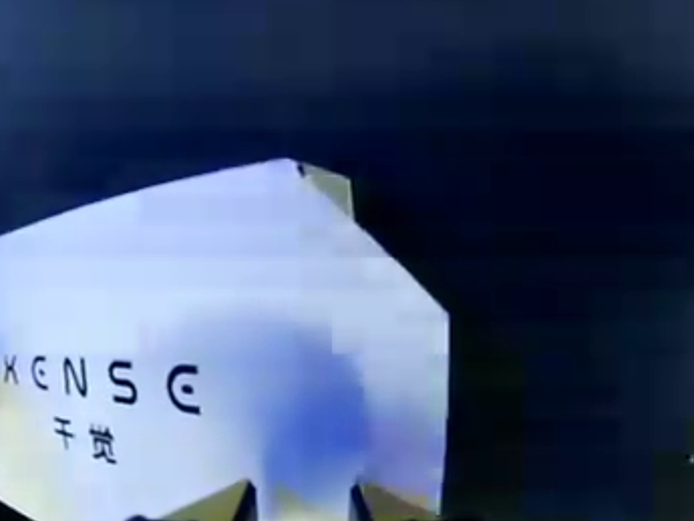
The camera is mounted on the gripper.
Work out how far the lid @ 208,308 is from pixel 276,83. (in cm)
approx. 9cm
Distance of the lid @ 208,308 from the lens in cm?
approx. 12cm
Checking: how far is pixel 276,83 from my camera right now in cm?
approx. 14cm
